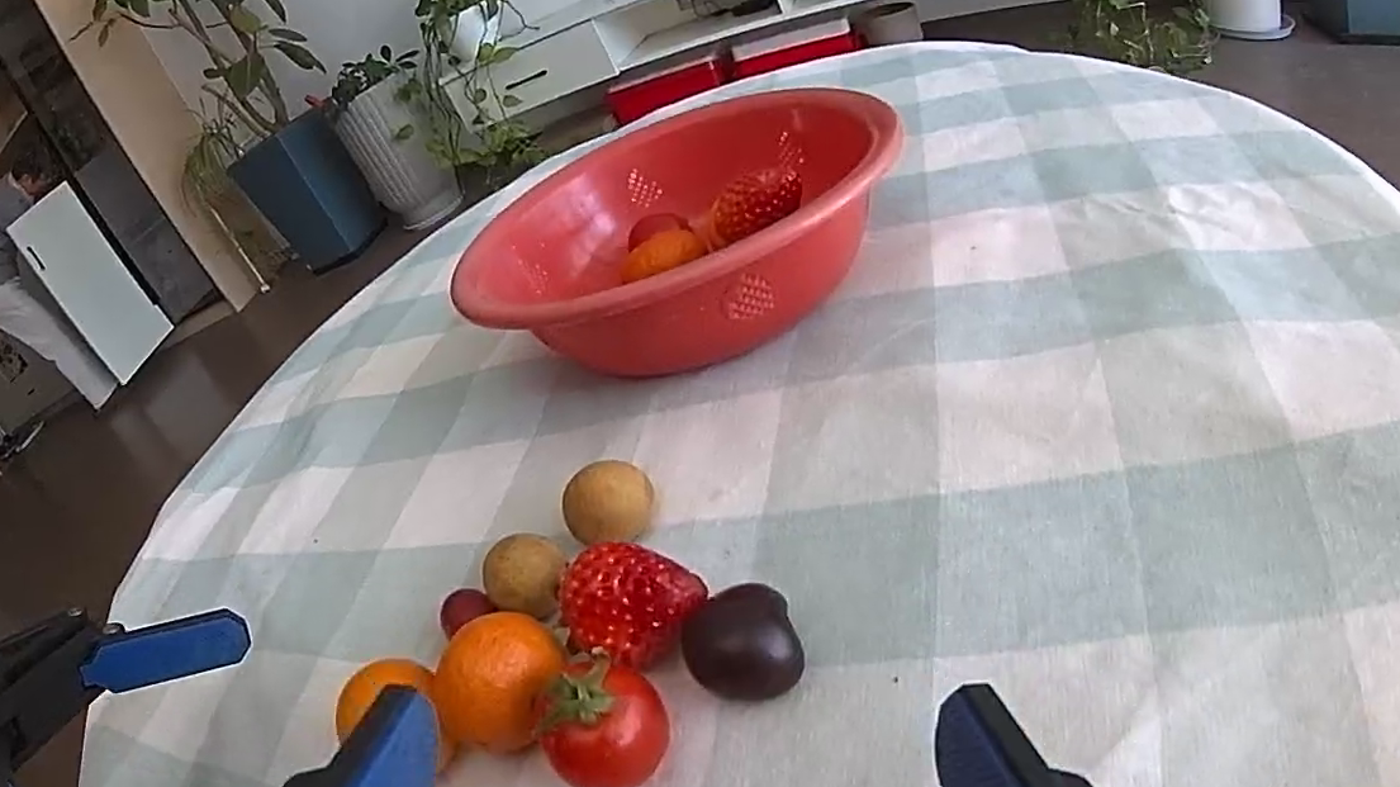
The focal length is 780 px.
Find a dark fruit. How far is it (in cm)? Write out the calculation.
Location: (739, 641)
Endpoints: (686, 666), (794, 628)
Size in the image = sqrt((794 - 686)^2 + (666 - 628)^2) = 114 px
Actual size ≈ 2.7 cm
Distance = focal length * actual size / size in the image = 780 * 2.7 / 114 = 18.5 cm
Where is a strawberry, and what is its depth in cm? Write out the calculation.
Location: (626, 602)
Endpoints: (565, 575), (678, 632)
Size in the image = sqrt((678 - 565)^2 + (632 - 575)^2) = 127 px
Actual size ≈ 3.2 cm
Distance = focal length * actual size / size in the image = 780 * 3.2 / 127 = 19.7 cm
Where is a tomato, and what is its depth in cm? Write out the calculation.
Location: (604, 733)
Endpoints: (552, 685), (655, 771)
Size in the image = sqrt((655 - 552)^2 + (771 - 685)^2) = 134 px
Actual size ≈ 3.1 cm
Distance = focal length * actual size / size in the image = 780 * 3.1 / 134 = 18.0 cm
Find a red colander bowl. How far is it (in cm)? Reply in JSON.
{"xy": [541, 270], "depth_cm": 35.5}
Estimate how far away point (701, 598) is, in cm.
19.4
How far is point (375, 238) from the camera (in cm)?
249.6
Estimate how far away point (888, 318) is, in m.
0.28
